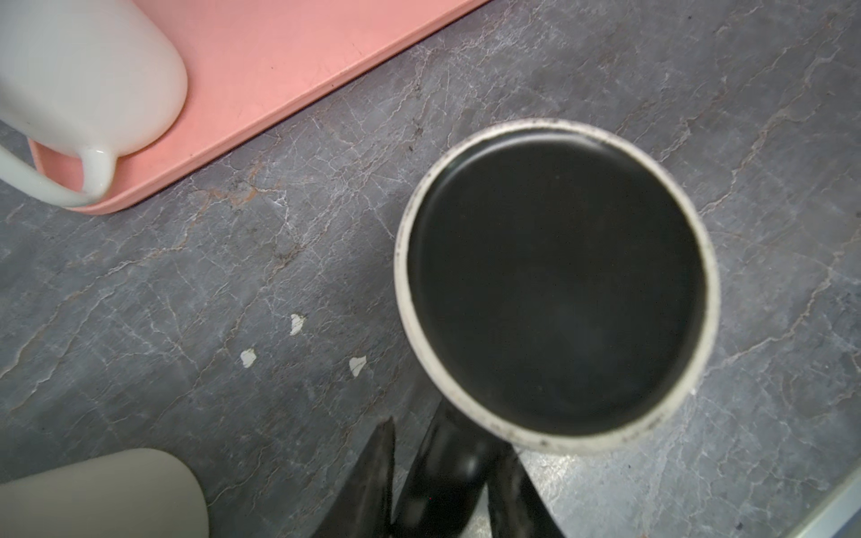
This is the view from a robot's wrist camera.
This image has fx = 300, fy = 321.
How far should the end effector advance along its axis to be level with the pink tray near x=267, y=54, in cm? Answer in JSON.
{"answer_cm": 19.5}

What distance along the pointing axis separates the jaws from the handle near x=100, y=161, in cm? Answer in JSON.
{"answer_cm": 12.3}

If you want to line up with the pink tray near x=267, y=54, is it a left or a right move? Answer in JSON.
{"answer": "left"}

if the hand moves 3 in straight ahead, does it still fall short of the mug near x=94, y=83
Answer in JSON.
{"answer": true}

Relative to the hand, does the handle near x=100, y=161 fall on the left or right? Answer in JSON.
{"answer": "left"}

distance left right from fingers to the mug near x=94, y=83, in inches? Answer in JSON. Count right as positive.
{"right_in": -7.0}

